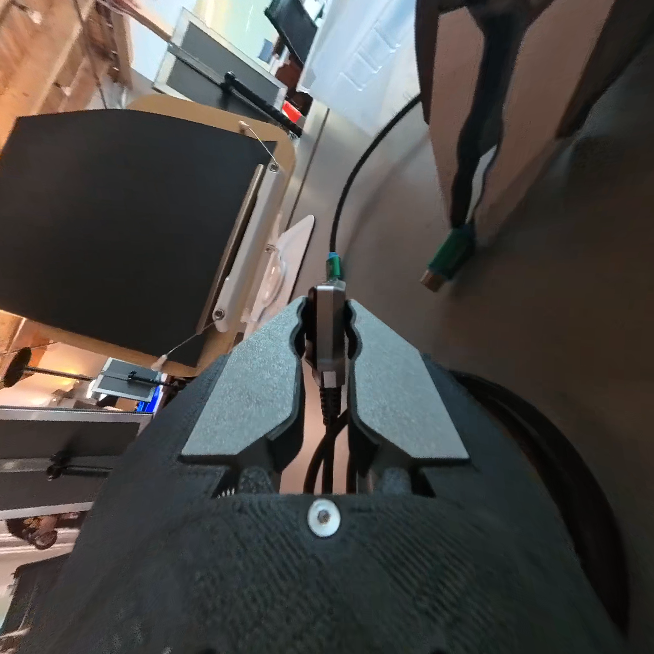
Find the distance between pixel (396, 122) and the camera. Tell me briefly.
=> From the lens, pixel (396, 122) is about 27.5 cm away.
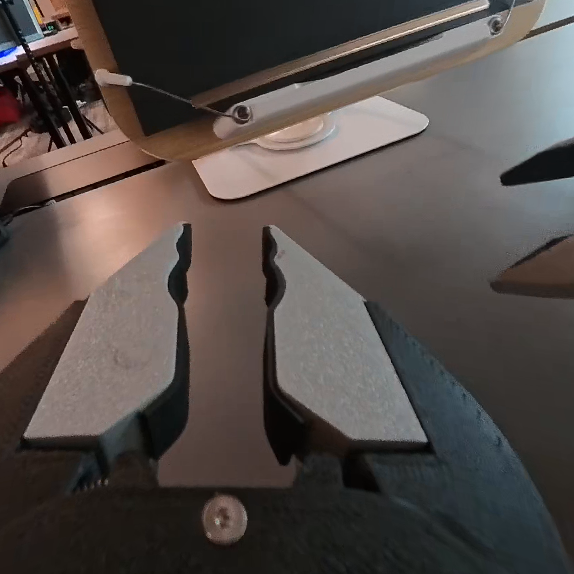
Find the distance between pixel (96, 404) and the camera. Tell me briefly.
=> From the lens, pixel (96, 404) is about 6.5 cm away.
